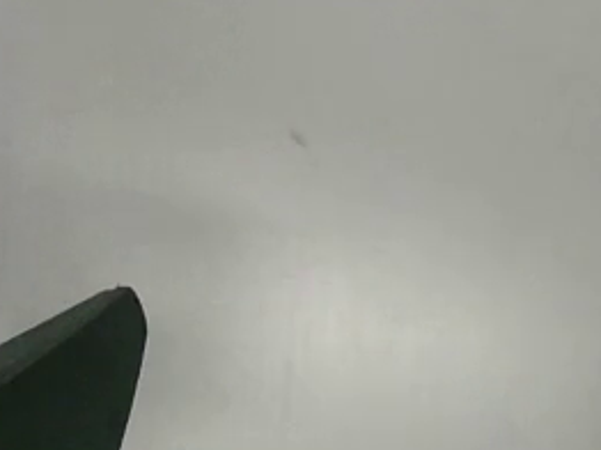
Query: depth of point (221, 233)
Roughly is fine.
Result: ~13 inches
Query: Give me the range from the camera to point (69, 382). Roughly is fine.
Result: ~5 inches
Query: please estimate depth for point (590, 274)
Roughly is fine.
Result: ~15 inches
Query: How far into the scene is point (354, 187), counting from the camera? Roughly is fine.
Result: ~14 inches
